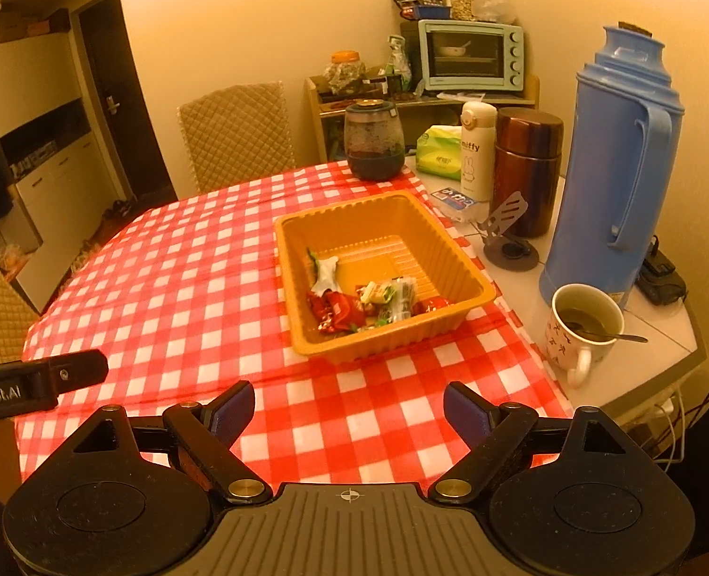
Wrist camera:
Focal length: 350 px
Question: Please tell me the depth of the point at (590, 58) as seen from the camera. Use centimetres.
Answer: 75.6 cm.

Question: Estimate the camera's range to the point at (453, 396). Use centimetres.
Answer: 12.1 cm.

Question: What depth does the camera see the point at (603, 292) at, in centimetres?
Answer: 32.1 cm.

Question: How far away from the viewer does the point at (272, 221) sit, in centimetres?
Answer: 64.4 cm.

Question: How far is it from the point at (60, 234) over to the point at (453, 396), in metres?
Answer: 2.820 m.

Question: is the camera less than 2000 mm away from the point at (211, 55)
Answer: Yes.

